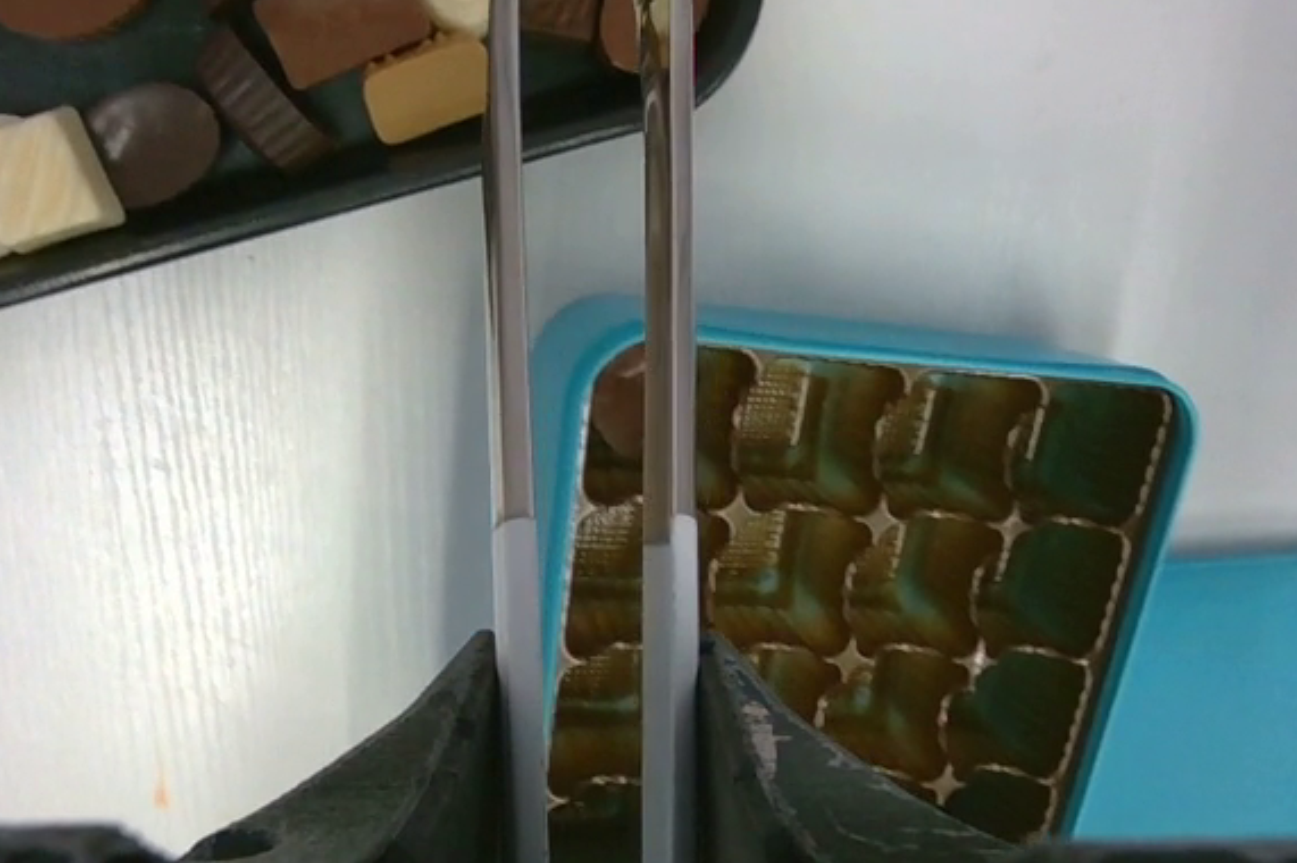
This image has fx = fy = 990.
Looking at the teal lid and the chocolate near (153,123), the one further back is the teal lid.
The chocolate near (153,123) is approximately 0.03 m in width.
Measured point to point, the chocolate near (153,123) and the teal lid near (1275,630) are 0.42 m apart.
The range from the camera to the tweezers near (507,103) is 0.14 m.
